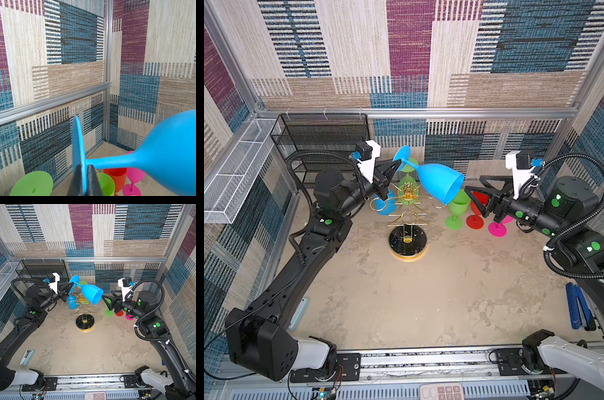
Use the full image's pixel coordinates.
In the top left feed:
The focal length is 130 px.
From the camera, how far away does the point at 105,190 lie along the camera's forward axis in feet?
1.501

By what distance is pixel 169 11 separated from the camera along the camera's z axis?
60.3 centimetres

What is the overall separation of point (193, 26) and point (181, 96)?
10.92 inches

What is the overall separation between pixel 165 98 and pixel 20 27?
0.687m

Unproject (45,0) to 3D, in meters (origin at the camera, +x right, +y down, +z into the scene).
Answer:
(-0.182, -0.312, 0.434)

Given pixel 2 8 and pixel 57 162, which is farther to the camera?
pixel 57 162

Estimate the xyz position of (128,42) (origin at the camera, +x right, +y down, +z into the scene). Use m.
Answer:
(0.163, -0.281, 0.735)

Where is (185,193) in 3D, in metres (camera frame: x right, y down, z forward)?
(0.069, 0.070, 0.112)

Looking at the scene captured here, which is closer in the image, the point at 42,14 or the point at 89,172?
the point at 89,172

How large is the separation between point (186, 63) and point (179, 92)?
0.123 metres

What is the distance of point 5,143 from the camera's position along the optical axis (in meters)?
0.420

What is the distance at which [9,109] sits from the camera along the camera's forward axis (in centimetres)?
40.6

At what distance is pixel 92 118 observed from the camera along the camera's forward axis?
32.49 inches

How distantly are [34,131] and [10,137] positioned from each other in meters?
0.090

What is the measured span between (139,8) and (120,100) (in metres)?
0.469

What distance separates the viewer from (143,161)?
0.390 feet

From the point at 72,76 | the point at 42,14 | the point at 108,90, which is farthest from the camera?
the point at 108,90

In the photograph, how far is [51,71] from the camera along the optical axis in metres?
0.510

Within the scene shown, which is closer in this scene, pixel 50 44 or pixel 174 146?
pixel 174 146

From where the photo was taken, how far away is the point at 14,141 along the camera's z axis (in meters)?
0.443

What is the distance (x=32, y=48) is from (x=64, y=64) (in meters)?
0.154

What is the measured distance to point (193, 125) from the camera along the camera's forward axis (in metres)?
0.119

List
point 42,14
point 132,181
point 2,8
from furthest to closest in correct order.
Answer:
point 132,181 > point 42,14 > point 2,8
